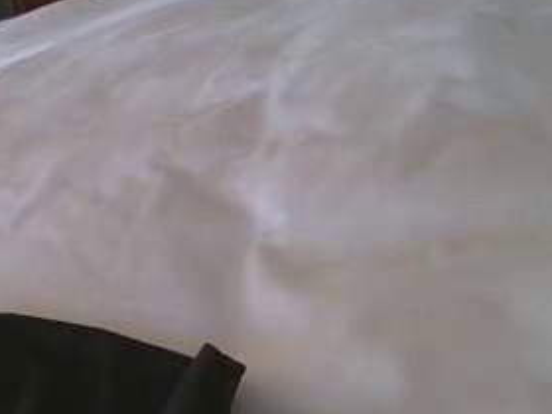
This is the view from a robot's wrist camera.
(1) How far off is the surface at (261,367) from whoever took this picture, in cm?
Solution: approx. 32.9 cm
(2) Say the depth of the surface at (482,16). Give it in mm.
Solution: approx. 578 mm
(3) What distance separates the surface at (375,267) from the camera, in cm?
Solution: approx. 36.8 cm
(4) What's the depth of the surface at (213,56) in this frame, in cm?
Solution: approx. 75.2 cm
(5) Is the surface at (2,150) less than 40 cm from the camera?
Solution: no
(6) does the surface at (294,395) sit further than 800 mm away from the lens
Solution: no
